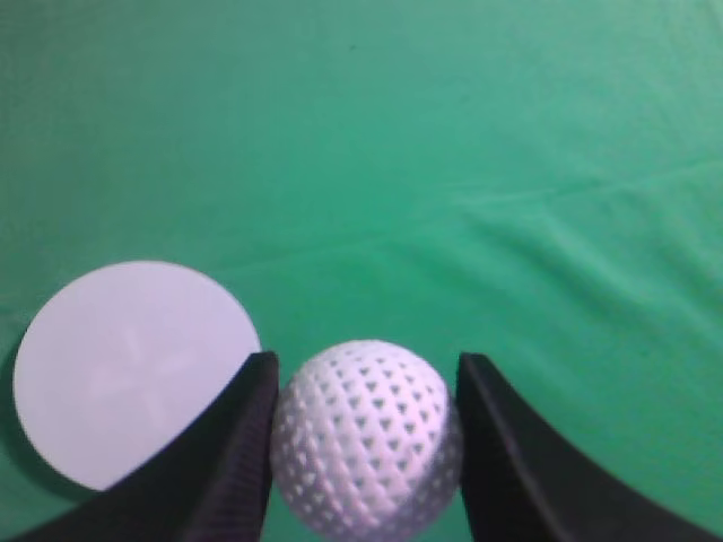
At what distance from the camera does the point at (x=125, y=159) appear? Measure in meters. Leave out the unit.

0.309

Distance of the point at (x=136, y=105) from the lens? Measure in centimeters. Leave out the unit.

31.3

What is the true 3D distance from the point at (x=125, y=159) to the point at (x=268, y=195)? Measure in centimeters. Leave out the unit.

8.1

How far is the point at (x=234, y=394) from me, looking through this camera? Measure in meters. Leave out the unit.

0.097

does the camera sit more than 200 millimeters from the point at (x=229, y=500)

no

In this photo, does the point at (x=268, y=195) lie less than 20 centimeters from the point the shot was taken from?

no

